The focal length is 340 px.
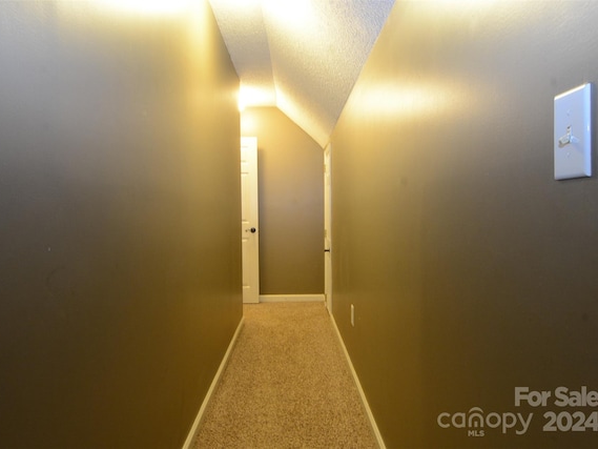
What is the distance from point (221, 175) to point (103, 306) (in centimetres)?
163

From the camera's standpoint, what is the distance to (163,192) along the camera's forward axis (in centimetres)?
132

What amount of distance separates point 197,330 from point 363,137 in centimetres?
138

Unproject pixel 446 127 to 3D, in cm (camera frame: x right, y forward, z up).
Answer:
(39, 93, 26)

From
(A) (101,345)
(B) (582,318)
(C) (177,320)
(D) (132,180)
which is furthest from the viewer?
(C) (177,320)

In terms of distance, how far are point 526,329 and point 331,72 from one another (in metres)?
1.93

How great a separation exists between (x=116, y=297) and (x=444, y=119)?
3.40 ft

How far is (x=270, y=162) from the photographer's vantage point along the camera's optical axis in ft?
14.3

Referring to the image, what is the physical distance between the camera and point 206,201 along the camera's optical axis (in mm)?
1993

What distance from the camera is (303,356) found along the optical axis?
8.99 ft

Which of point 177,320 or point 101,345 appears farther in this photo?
point 177,320

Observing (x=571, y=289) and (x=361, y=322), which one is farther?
(x=361, y=322)

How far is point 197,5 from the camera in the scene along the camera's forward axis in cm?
183

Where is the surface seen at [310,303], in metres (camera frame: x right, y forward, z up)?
(0.14, 4.33, -1.00)

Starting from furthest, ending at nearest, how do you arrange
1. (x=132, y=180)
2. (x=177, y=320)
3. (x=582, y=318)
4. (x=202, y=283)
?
(x=202, y=283), (x=177, y=320), (x=132, y=180), (x=582, y=318)

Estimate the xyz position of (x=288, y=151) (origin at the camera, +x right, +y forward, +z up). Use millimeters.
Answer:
(-140, 4369, 929)

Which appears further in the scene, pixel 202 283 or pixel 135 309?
pixel 202 283

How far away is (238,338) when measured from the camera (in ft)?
10.1

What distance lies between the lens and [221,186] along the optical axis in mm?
2426

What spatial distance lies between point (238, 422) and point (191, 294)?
0.80 m

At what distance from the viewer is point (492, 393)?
29.2 inches

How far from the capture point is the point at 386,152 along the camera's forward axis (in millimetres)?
1477

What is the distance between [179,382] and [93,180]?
3.38 feet
